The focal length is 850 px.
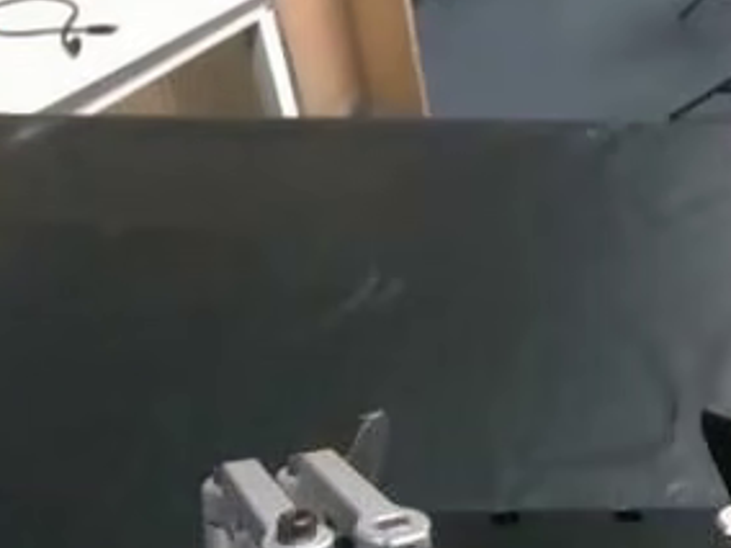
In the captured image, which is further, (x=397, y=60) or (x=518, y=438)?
(x=397, y=60)

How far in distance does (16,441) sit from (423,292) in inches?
8.60

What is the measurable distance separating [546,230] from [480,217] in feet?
0.16

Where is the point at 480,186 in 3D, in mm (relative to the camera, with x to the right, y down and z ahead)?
(80, -60, 577)

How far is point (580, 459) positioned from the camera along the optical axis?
35.5 cm

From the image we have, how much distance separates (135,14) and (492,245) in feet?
2.97

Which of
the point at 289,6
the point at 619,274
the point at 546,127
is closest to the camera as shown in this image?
the point at 619,274

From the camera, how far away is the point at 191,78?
2458 mm

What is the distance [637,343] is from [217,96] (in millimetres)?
2157

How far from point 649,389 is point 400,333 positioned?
139 millimetres

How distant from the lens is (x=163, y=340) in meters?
0.51

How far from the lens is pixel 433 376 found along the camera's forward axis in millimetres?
424

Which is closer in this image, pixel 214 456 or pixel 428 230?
pixel 214 456

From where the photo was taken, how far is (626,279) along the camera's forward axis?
45.2 cm

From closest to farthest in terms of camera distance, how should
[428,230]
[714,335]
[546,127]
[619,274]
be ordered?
[714,335], [619,274], [428,230], [546,127]

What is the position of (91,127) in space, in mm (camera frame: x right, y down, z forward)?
(-250, -138, 834)

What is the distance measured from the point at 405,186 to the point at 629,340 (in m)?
0.24

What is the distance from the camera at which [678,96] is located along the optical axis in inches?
100.95

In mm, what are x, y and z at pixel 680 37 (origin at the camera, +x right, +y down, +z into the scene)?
(1185, -891, 3010)

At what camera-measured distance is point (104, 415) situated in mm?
459

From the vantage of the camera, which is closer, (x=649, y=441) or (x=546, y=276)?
(x=649, y=441)

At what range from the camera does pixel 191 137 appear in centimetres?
76.4

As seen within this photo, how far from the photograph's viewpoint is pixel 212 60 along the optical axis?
7.706ft
